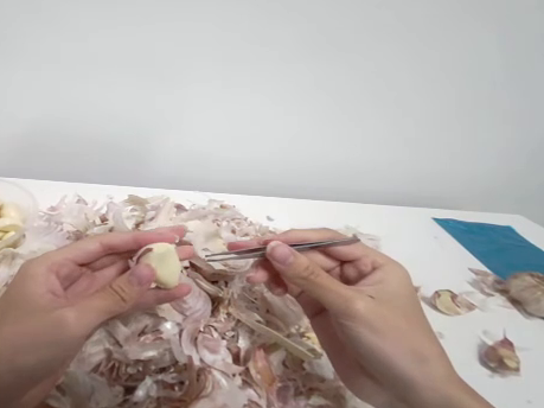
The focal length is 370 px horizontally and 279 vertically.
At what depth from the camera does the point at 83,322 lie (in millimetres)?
164

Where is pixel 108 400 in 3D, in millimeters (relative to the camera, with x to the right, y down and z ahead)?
(-90, 142, 212)

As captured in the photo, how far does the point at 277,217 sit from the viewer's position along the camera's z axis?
0.51m

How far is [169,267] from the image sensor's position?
20.3 cm

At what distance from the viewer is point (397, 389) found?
0.726 ft

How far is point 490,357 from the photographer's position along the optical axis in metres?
0.39

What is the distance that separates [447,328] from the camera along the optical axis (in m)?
0.43

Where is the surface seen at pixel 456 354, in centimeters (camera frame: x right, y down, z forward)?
(13.5, 15.4, 39.8)

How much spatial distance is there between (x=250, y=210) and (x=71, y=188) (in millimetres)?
231

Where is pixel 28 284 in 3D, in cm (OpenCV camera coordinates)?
(-11.9, 5.6, 17.0)

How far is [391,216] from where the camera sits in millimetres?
594

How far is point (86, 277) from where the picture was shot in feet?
0.67

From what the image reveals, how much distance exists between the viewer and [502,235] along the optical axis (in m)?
0.65
